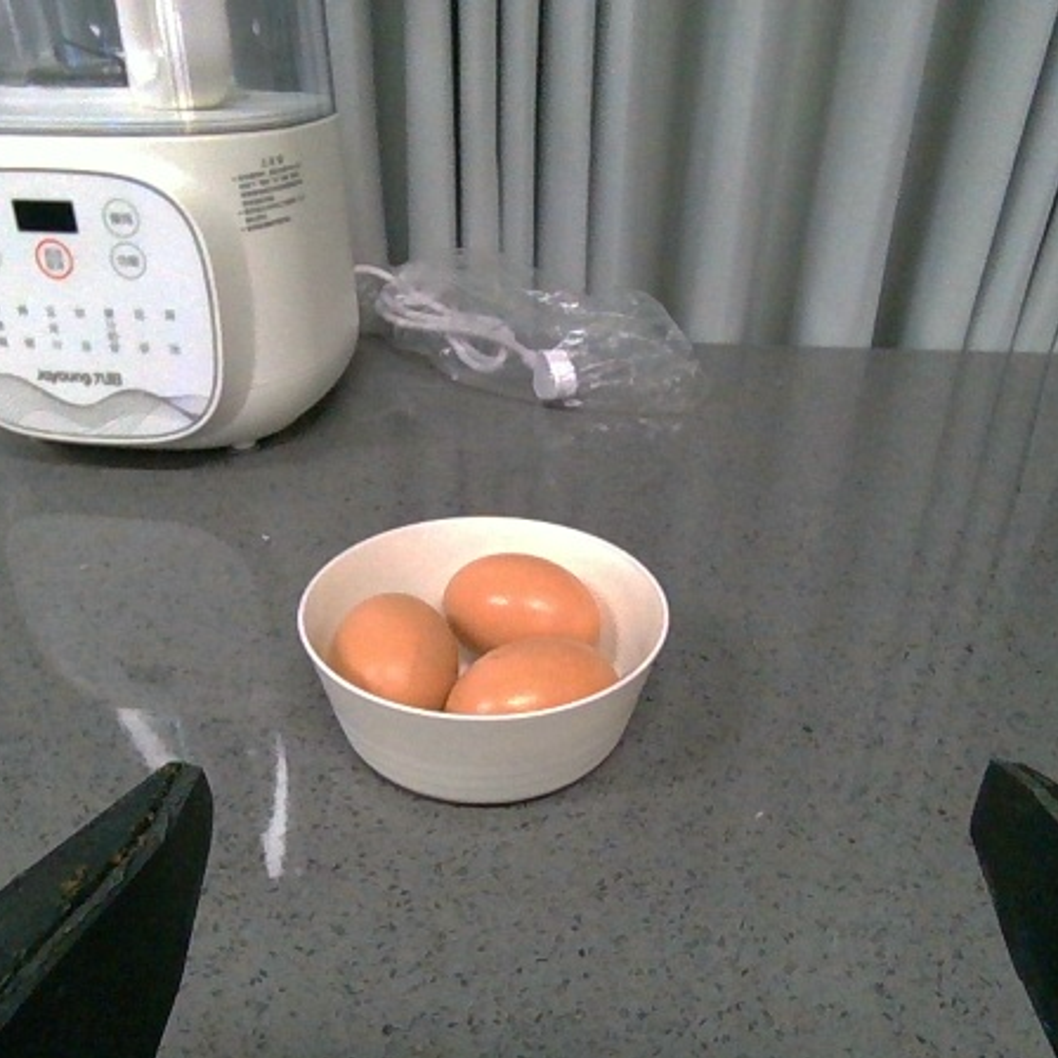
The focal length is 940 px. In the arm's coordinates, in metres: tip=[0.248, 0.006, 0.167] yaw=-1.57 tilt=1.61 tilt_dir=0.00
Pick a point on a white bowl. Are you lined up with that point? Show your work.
White bowl: pixel (485, 745)
Where the gripper would land, going straight down: below the picture
Offset right in the picture ≈ -0.014 m
Offset up in the picture ≈ 0.131 m
Picture right, in the arm's axes = (cos(yaw), sin(yaw)) = (cos(-1.57), sin(-1.57)) = (0.001, -1.000)
Picture up, in the arm's axes = (-sin(yaw), cos(yaw)) = (1.000, 0.001)
Move = offset right × picture right + offset up × picture up = -0.014 × (0.001, -1.000) + 0.131 × (1.000, 0.001) = (0.131, 0.014) m
New position = tip + move = (0.248, 0.006) + (0.131, 0.014) = (0.379, 0.020) m
Distance to move = √(0.131² + 0.014²) = 0.132 m
Lined up (within 0.02 m)? 0.132 ≥ 0.02, so no
